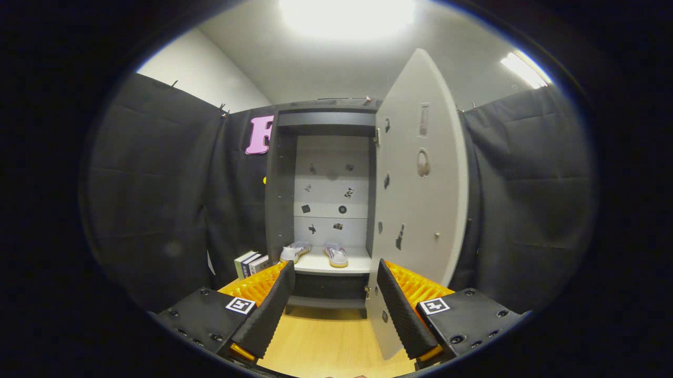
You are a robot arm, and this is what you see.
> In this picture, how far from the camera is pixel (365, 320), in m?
I'd estimate 0.520 metres.
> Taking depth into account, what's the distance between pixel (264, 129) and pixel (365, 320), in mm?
Estimated: 1235 millimetres.
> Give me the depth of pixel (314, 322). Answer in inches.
That's 20.1 inches.
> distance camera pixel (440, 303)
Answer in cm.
6.5 centimetres, roughly.
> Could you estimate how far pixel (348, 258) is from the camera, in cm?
Maybe 64.0 centimetres.
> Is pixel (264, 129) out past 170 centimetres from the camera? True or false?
False
